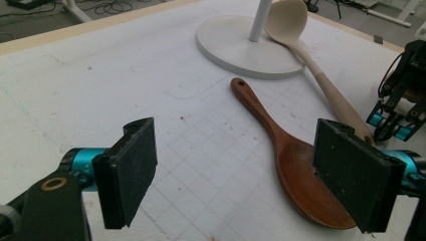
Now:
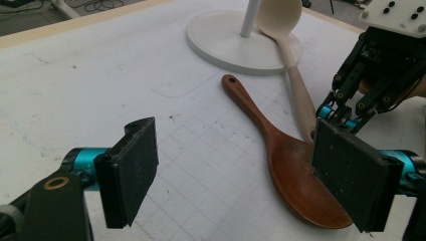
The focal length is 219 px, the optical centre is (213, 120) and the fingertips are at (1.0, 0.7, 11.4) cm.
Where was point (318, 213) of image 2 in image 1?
[325, 213]
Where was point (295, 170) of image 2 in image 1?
[302, 171]
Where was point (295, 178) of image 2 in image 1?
[302, 179]
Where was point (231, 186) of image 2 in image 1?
[240, 185]
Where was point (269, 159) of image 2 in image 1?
[277, 160]
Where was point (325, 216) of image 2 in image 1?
[331, 216]
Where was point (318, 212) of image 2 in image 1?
[325, 212]
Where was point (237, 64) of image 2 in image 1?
[246, 68]
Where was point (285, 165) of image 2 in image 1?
[292, 166]
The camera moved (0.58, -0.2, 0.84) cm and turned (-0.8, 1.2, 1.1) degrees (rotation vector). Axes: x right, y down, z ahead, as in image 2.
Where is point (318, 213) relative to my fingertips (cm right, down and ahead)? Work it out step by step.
Match in image 1: (325, 213)
Lens distortion: small
With the camera's turn undone = (325, 213) rotated by (0.8, -1.2, -1.1) degrees = (320, 206)
Shift in y = 206 - 213 = -7 px, too small to triangulate
Depth by eye ≈ 18.5 cm
Right of the camera = (x - centre x) · depth / focal length = (318 - 213) · 18.5 / 219 = 8.9 cm
Down from the camera = (y - centre y) · depth / focal length = (213 - 120) · 18.5 / 219 = 7.9 cm
Offset = (right, down, depth) - fingertips = (8.9, 7.9, 18.5) - (1.0, 0.7, 11.4) = (7.9, 7.2, 7.1) cm
Would the fingertips close on that exact spot? no
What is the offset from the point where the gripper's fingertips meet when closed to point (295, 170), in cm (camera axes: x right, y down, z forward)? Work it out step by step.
Match in image 1: (302, 171)
Lens distortion: small
With the camera's turn undone = (302, 171) rotated by (0.8, -1.2, -1.1) degrees = (297, 166)
Shift in y = 166 - 170 = -4 px, too small to triangulate
Depth by eye ≈ 21.5 cm
Right of the camera ≈ 8.2 cm
Down from the camera ≈ 4.9 cm
Offset = (right, down, depth) - fingertips = (8.2, 4.9, 21.5) - (1.0, 0.7, 11.4) = (7.2, 4.2, 10.1) cm
Would the fingertips close on that exact spot? no
